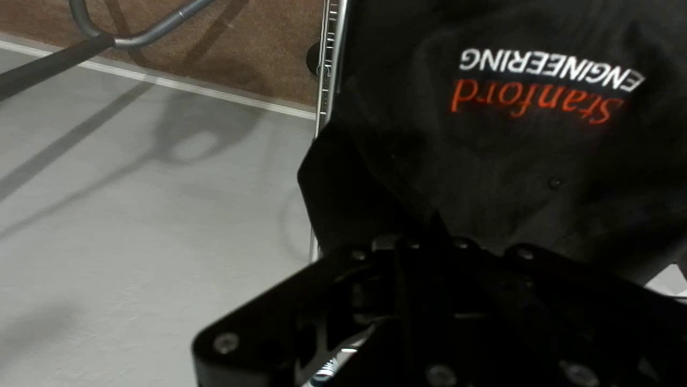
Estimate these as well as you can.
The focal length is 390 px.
Is the point at (192, 267) more than 27 cm from where the picture was taken? True or false?
true
Are the camera and the point at (379, 104) more than 6.6 cm apart? True or false?
true
Tell me the distance between the point at (199, 236) and the point at (192, 267). Use a full sentence.
The straight-line distance between the point at (199, 236) and the point at (192, 267) is 6.8 cm.
In this image, is the point at (242, 92) over 55 cm away from the camera? True or false?
true
What's the distance to the point at (305, 118) from the camera position? Tell me briefly.
The point at (305, 118) sits 115.4 cm from the camera.
Where along the depth axis is the point at (199, 236), counting from the camera? Use a full sentence.
As far as I can tell, the point at (199, 236) is 58.3 cm from the camera.
How far apart, point to point, are the point at (379, 104) and the point at (305, 118)? Use a full sentence.
The distance of the point at (379, 104) from the point at (305, 118) is about 102.2 cm.
